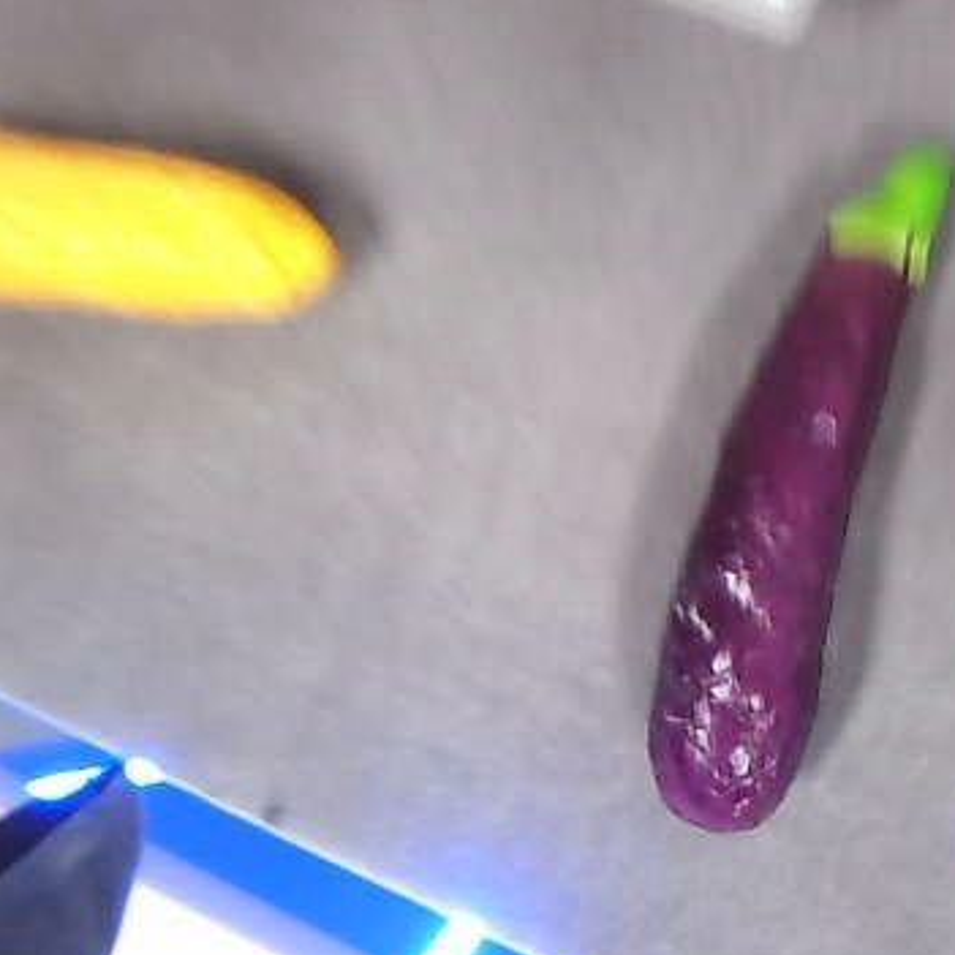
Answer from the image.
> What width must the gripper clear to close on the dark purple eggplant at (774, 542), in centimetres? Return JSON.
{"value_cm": 3.4}
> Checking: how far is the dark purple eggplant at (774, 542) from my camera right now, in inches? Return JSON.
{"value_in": 11.4}
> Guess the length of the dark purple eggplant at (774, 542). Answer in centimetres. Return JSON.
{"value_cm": 16.3}
